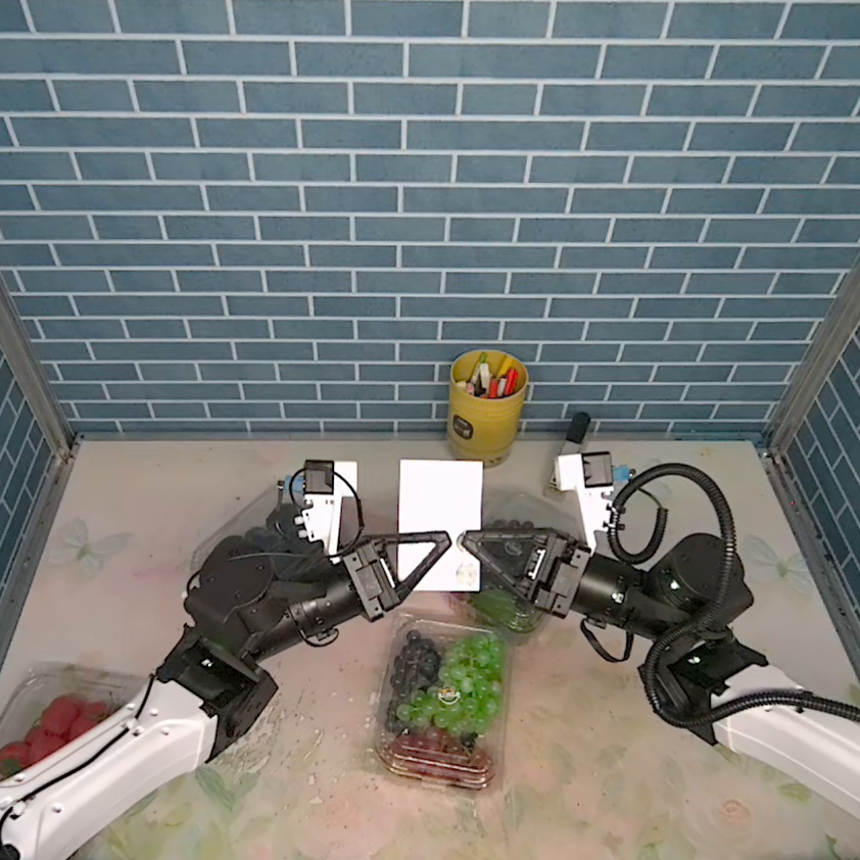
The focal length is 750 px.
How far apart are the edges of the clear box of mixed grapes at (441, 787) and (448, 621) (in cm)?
20.3
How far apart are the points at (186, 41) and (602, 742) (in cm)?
93.2
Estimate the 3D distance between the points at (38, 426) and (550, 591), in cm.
93.2
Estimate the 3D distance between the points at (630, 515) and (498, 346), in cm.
52.5
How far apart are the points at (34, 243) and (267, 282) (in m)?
0.308
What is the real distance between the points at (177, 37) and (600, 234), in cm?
56.2
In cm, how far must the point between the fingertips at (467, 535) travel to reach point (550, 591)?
9.4
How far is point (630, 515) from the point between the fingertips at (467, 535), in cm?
14.8
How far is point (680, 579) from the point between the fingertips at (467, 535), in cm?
18.9
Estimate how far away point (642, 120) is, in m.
0.883
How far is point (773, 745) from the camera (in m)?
0.560
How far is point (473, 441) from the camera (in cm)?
114.7
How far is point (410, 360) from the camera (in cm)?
116.0
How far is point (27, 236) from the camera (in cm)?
99.3
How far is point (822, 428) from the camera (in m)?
1.166
